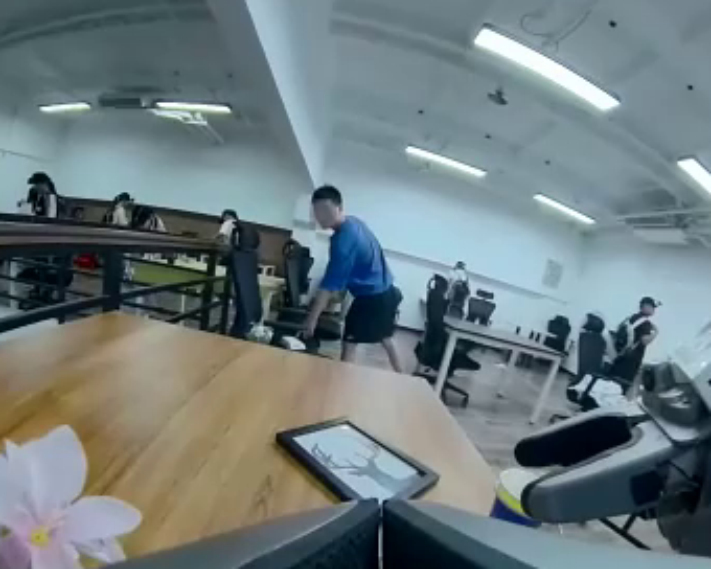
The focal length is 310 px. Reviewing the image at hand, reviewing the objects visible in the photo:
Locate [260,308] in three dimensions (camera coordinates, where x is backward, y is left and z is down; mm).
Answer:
(-2173, 664, 155)

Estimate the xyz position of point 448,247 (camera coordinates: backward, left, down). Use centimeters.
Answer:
(-580.6, -171.3, -71.3)

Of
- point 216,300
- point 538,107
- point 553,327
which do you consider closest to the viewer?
point 216,300

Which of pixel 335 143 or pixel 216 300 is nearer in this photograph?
pixel 216 300

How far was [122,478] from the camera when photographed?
268 mm

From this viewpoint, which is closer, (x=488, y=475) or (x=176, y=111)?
(x=488, y=475)

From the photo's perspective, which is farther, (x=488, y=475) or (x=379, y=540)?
(x=488, y=475)

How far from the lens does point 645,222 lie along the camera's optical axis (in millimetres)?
4257

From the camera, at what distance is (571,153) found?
4.050 meters

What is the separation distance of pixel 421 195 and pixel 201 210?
400.1 centimetres

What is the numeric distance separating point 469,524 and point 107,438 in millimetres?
460

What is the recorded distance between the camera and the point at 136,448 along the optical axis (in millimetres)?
325

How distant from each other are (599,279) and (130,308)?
7275 mm

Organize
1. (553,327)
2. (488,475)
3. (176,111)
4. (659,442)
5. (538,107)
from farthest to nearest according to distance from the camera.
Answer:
(553,327), (176,111), (538,107), (488,475), (659,442)

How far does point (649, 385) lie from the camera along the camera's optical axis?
6.43 inches

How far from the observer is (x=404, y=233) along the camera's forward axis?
5.820 meters

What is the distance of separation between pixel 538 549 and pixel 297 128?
140.47 inches

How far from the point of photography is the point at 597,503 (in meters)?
0.118

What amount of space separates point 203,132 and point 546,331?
754.2cm

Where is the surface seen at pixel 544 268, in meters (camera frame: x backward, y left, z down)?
(-5.789, -3.753, -0.434)

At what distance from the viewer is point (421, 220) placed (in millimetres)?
5812

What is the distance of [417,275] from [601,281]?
3.671 meters

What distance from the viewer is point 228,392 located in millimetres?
551
